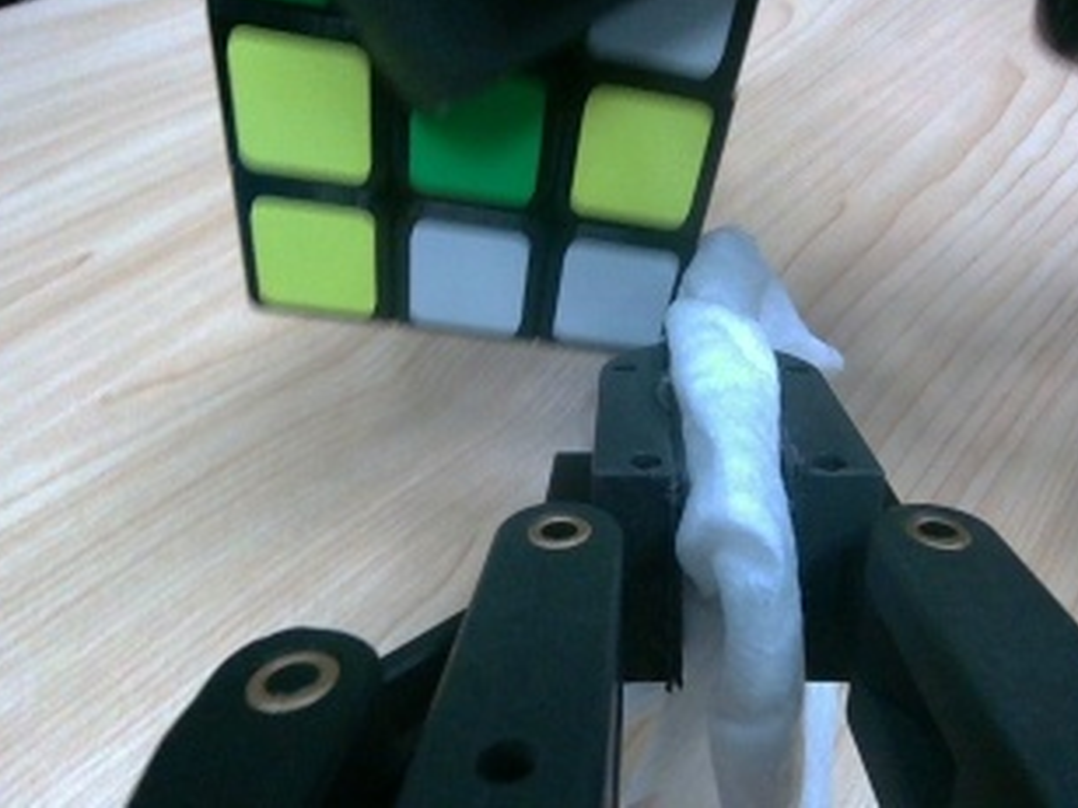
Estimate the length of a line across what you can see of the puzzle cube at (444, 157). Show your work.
Actual size: about 5.4 cm
Opposite edges: (232, 157), (715, 157)
Apparent size = 715 - 232 = 483 px
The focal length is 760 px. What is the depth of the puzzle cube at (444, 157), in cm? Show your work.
Distance = focal length * actual size / apparent size = 760 * 5.4 / 483 = 8.5 cm
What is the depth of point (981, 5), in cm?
34.0
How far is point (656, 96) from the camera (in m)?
0.08
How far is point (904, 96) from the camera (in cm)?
28.5
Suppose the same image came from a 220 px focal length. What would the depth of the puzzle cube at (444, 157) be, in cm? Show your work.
Distance = focal length * actual size / apparent size = 220 * 5.4 / 483 = 2.5 cm
